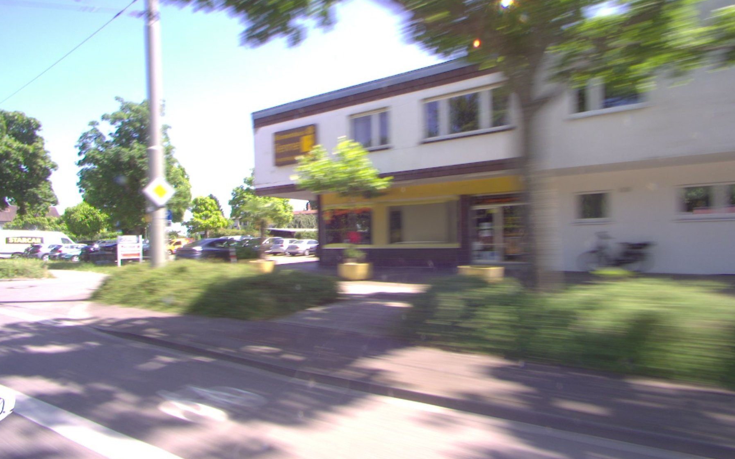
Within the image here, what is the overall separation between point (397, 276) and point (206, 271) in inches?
257

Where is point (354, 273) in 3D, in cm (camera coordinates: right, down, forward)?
(-39, 134, 1274)

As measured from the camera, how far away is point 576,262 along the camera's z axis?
13.1 metres

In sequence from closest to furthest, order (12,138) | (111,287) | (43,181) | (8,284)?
(111,287) → (8,284) → (43,181) → (12,138)

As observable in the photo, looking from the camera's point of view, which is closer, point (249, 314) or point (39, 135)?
point (249, 314)

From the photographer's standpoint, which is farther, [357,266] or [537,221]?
[357,266]

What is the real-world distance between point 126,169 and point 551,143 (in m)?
23.5

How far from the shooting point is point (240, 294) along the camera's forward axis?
803 cm

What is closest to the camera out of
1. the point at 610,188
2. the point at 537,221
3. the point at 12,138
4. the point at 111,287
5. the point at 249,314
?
the point at 537,221

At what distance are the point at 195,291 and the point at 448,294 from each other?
5.77 metres

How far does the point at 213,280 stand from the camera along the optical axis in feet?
29.3

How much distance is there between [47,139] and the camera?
2359 centimetres

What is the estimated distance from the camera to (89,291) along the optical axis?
504 inches

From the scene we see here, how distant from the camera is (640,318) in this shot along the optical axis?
4456 mm

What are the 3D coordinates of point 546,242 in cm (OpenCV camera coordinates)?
(260, 18, 582)

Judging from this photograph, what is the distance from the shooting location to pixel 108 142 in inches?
932

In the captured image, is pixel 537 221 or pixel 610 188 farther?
pixel 610 188

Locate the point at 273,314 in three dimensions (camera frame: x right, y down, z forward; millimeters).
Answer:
(-1764, 1541, 7578)

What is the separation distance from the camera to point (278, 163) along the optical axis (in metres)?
17.6

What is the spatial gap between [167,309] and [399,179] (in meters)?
8.72

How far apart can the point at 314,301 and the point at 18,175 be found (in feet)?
72.8

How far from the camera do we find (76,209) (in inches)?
2104

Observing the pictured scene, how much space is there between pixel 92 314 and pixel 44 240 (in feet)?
118
